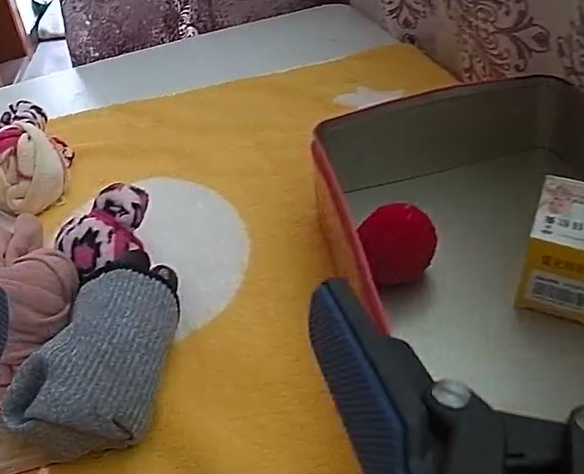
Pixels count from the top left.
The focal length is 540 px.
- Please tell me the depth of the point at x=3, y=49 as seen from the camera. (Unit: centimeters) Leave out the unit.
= 229.8
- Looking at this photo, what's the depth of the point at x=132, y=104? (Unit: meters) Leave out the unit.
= 0.480
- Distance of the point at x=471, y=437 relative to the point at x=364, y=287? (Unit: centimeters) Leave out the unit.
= 13.6
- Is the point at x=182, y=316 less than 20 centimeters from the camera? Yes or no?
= no
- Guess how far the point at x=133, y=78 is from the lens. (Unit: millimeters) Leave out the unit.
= 539
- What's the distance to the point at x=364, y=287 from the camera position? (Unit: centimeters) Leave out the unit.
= 21.2
